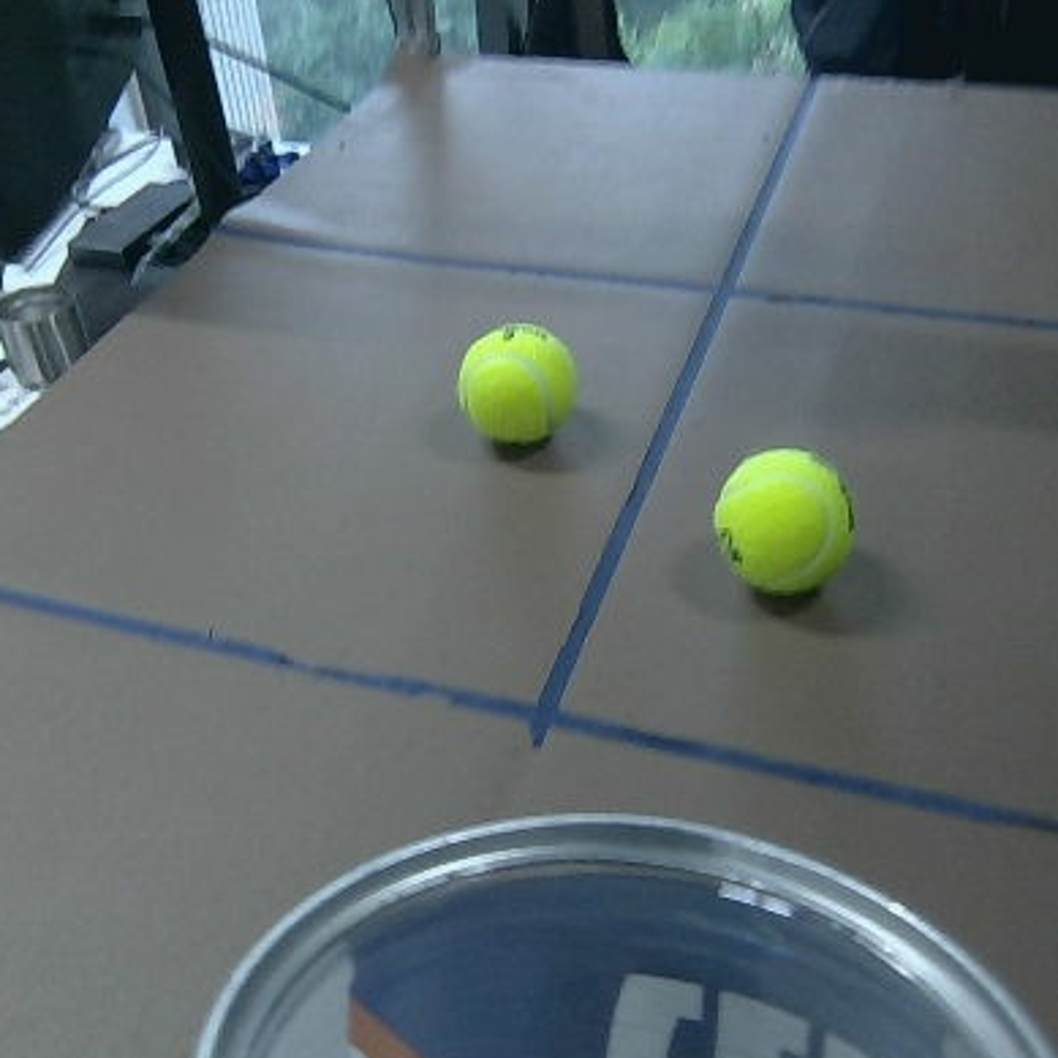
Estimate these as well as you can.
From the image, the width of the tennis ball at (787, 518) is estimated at 6.5 cm.
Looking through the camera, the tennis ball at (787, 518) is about 59.6 cm away.
